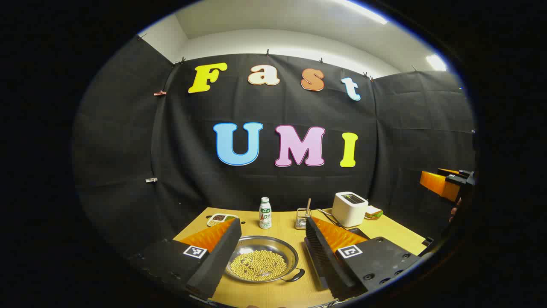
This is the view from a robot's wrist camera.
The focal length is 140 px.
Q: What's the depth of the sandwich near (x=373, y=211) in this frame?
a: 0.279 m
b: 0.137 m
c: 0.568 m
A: c
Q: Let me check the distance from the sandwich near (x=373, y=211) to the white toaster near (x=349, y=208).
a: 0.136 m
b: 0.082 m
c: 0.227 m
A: c
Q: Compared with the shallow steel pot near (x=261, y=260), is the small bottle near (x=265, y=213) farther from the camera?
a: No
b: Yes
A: b
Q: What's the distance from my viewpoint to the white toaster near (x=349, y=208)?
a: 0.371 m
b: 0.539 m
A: b
